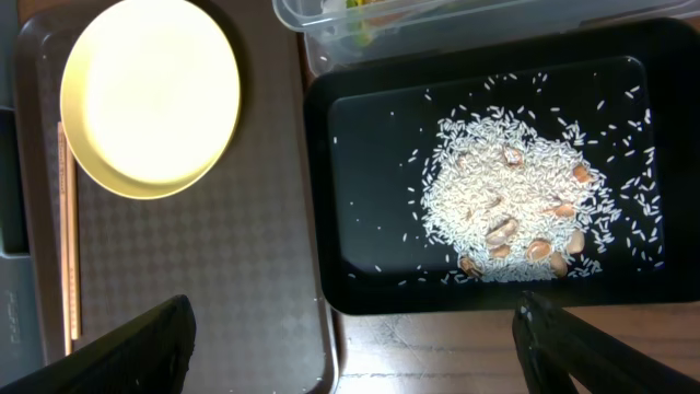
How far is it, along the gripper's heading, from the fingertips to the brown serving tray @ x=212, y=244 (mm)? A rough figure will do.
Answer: 209 mm.
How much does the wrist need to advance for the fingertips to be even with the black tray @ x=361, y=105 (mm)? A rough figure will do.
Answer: 235 mm.
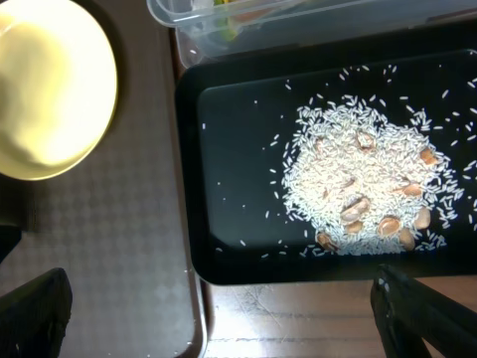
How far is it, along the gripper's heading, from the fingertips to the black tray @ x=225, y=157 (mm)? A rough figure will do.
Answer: 212 mm.
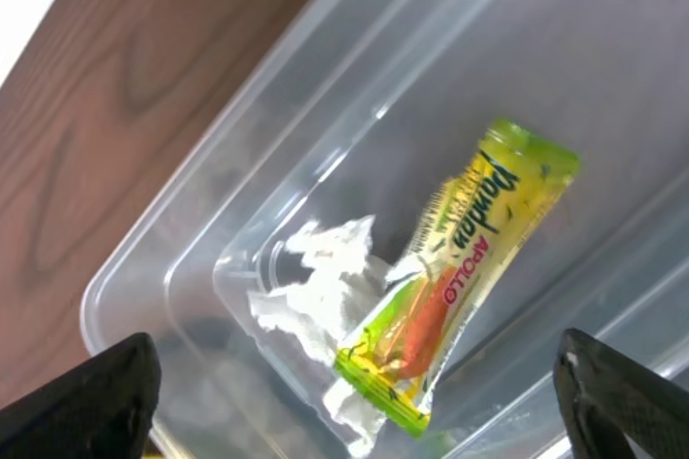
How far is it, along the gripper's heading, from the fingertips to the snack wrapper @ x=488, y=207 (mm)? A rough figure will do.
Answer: 99 mm.
